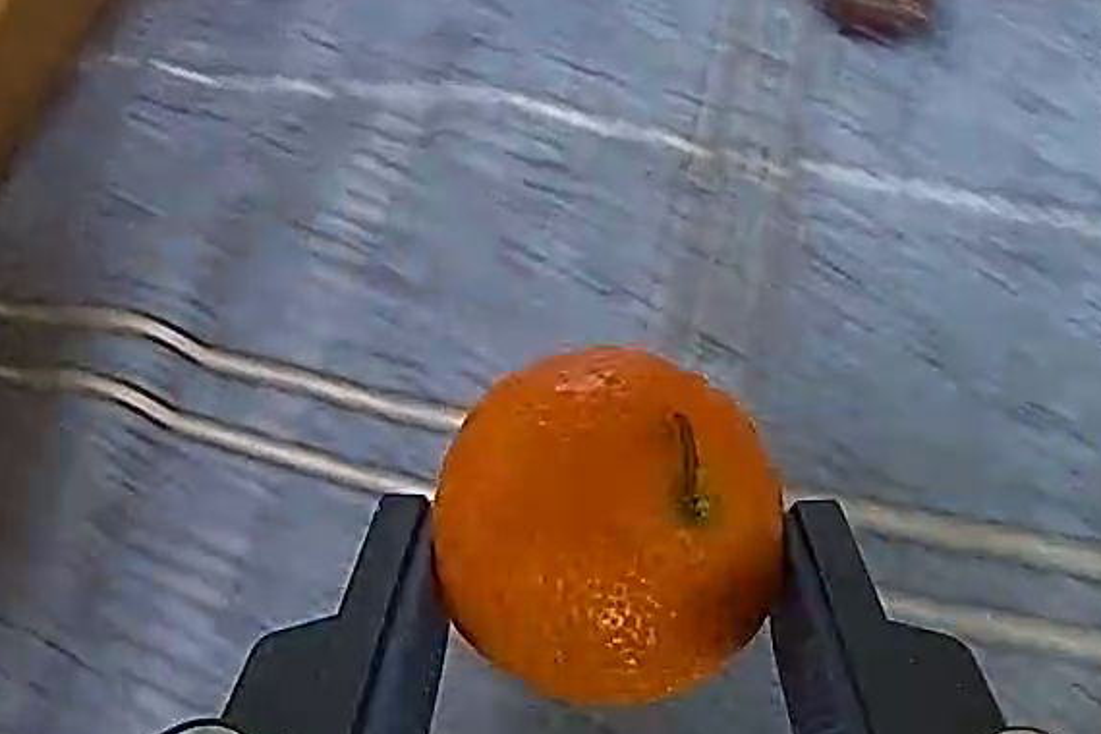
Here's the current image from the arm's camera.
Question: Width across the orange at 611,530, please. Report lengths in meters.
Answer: 0.033 meters.

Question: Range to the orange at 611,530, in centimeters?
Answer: 10.2 centimeters.

